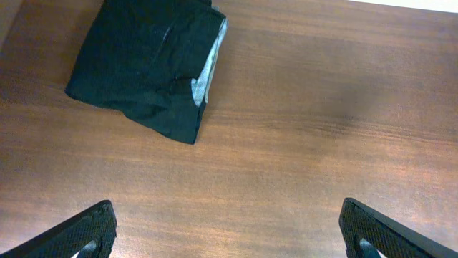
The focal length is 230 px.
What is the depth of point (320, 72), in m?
0.590
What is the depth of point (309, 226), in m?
0.473
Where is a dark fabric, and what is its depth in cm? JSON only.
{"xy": [147, 46], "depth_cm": 46.5}
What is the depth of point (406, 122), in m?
0.564
